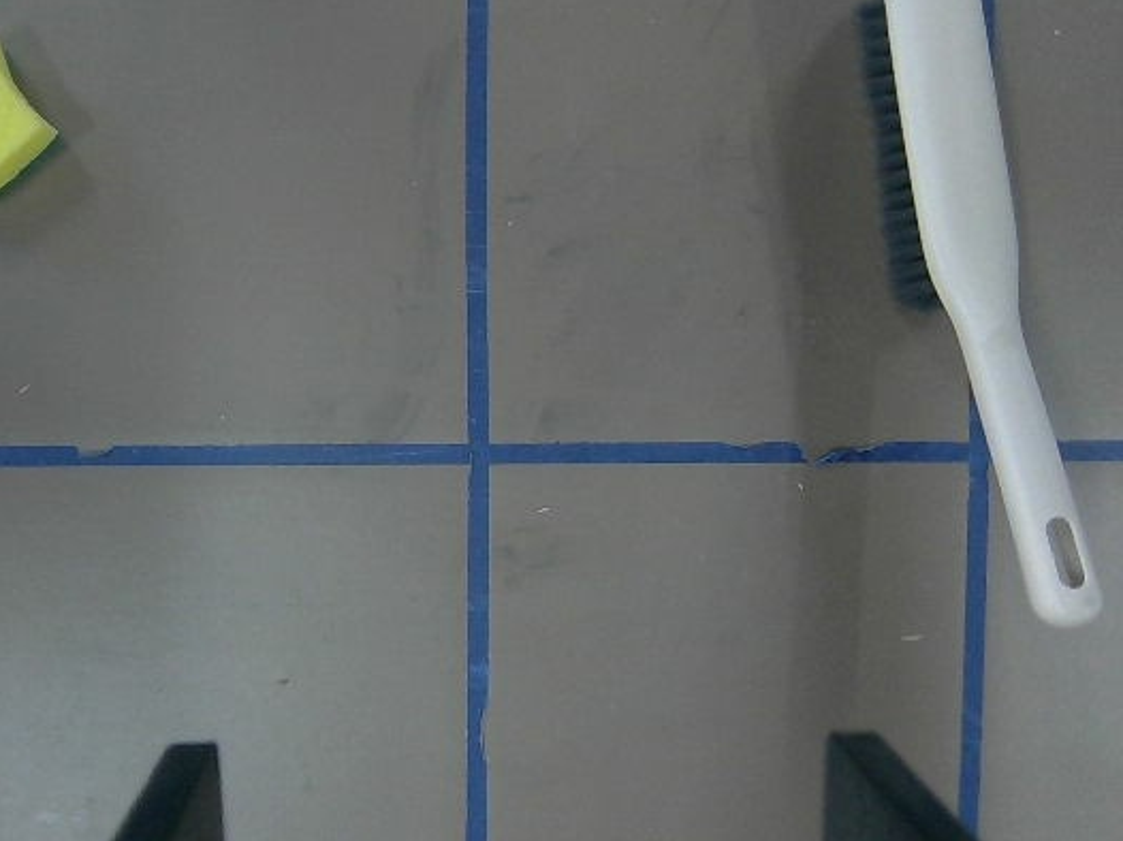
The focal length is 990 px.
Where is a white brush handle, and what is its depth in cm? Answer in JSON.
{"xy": [1053, 560], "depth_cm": 38.6}
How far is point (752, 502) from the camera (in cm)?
47.1
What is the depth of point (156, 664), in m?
0.48
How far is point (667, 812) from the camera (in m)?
0.48
